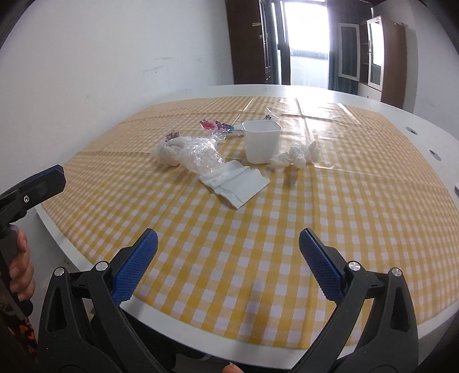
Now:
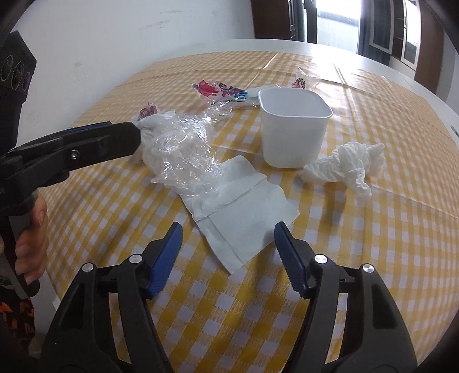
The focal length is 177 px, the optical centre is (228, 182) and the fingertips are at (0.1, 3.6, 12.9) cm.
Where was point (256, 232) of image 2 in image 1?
[247, 189]
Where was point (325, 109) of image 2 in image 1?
[278, 127]
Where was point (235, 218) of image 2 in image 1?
[235, 184]
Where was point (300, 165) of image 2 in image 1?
[268, 160]
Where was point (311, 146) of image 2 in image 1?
[272, 147]
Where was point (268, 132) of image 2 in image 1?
[248, 143]
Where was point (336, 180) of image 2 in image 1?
[289, 164]
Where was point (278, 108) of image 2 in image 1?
[252, 129]
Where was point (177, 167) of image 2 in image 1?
[200, 162]
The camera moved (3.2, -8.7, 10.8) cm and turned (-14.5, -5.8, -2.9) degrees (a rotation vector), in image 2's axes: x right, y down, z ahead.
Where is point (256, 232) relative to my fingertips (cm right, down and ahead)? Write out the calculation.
Same point in image 1: (247, 189)
Lens distortion: small
Corrected for the turn = (247, 189) rotated by (14.5, 5.8, 2.9) degrees = (267, 145)
Shift in y = 145 − 232 = -87 px
Pixels from centre = 145 − 182 = -37 px
Depth = (focal length × move down − pixels from centre × move ahead) ÷ shift = (177 × (-8.7) − (-37) × 10.8) ÷ (-87) = (-1539.9 − (-399.6)) ÷ (-87) = -1140.3 ÷ (-87) = 13.1 cm
Right of the camera ≈ 2.1 cm
Down from the camera ≈ 3.9 cm
From the fingertips = (right, down, depth) − fingertips = (2.1, 3.9, 13.1) − (0.1, 3.6, 12.9) = (2.0, 0.3, 0.2) cm
Would the fingertips close on that exact spot? maybe
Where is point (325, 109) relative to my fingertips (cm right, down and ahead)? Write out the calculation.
Same point in image 1: (278, 127)
Lens distortion: too large to triangulate
Depth by eye ≈ 12.5 cm
Right of the camera ≈ 8.3 cm
Down from the camera ≈ -6.2 cm
From the fingertips = (right, down, depth) − fingertips = (8.3, -6.2, 12.5) − (0.1, 3.6, 12.9) = (8.2, -9.8, -0.4) cm
Would the fingertips close on that exact spot? no
